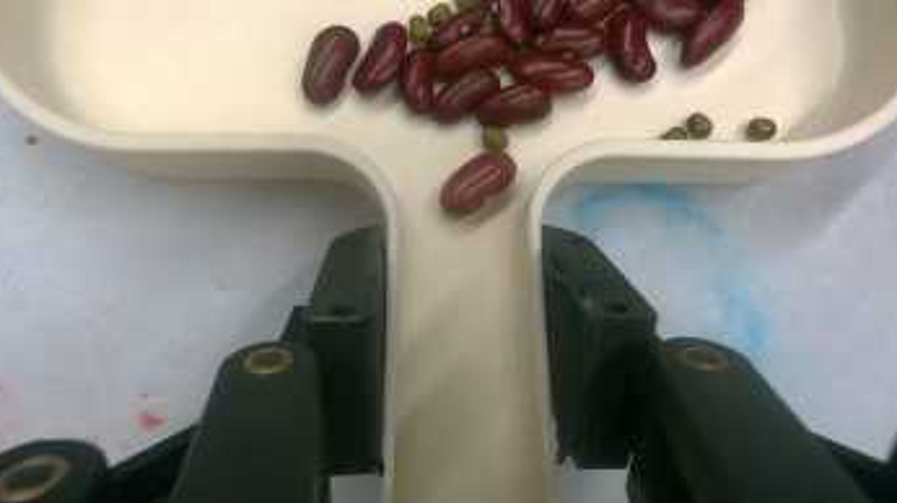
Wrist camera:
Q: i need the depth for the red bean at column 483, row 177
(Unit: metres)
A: 0.101 metres
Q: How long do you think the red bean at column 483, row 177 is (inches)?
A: 0.6 inches
